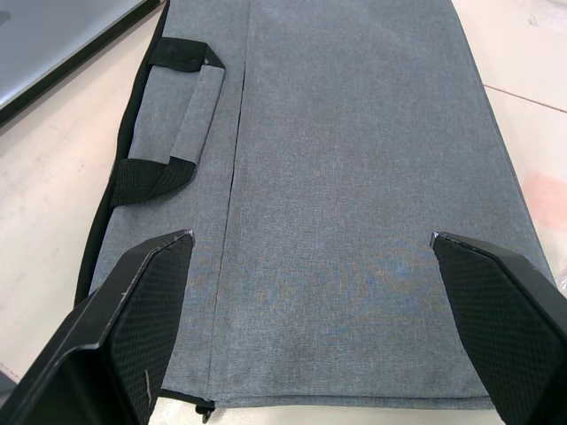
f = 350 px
**depth from camera for the point at x=354, y=56**
About 29.2 cm.

**Any idea how far the point at x=326, y=262 is from the point at x=307, y=235?**
I get 2.0 cm.

**How far does the camera sit from the point at x=103, y=71?**
Maybe 31.2 cm.

